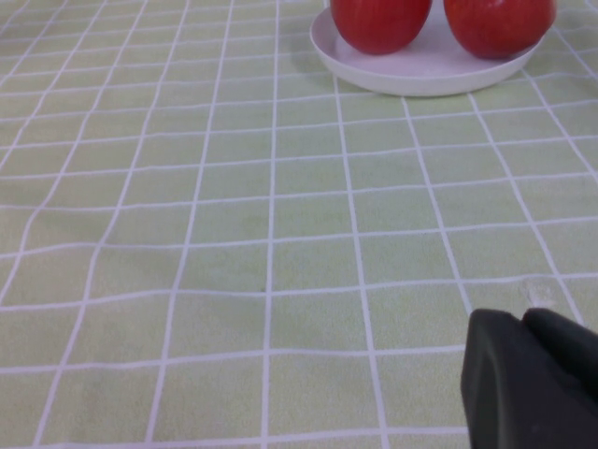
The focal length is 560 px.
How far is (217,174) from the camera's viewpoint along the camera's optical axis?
1.341 ft

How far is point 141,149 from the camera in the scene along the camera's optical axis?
0.448 meters

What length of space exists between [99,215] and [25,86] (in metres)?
0.254

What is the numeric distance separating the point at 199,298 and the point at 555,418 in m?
0.270

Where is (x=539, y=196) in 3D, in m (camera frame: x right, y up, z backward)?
(0.150, 0.021, -0.349)

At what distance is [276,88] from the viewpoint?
1.634 feet

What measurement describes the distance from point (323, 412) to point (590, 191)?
218mm

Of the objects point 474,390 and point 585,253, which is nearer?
point 474,390

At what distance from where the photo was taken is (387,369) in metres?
0.270

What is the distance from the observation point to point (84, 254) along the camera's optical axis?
0.357m

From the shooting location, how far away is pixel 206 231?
0.362 metres

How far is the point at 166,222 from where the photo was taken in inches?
14.74

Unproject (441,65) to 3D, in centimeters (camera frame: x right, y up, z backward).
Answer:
(12.5, 14.2, -48.4)

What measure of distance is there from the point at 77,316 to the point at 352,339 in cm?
15.5

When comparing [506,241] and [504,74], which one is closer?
[506,241]

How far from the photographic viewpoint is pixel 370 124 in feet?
1.426

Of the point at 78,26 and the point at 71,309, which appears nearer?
the point at 71,309

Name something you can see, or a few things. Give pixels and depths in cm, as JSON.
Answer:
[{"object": "apples", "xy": [377, 19], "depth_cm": 45.7}]
